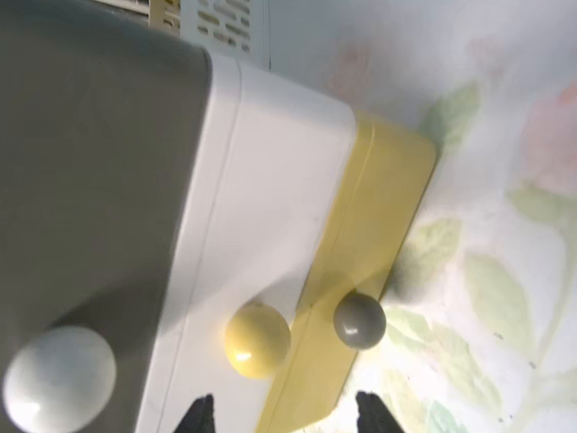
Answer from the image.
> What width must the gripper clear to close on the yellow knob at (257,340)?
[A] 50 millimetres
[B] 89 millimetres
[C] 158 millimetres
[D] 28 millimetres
D
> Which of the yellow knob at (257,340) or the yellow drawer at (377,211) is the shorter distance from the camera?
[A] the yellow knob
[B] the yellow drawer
A
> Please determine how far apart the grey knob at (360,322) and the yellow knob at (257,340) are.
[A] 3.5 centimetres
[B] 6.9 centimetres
B
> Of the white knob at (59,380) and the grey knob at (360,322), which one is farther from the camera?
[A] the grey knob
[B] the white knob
A
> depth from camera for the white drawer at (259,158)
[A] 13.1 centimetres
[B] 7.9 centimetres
A
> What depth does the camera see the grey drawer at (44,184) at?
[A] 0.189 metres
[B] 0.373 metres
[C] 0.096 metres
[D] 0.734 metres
C
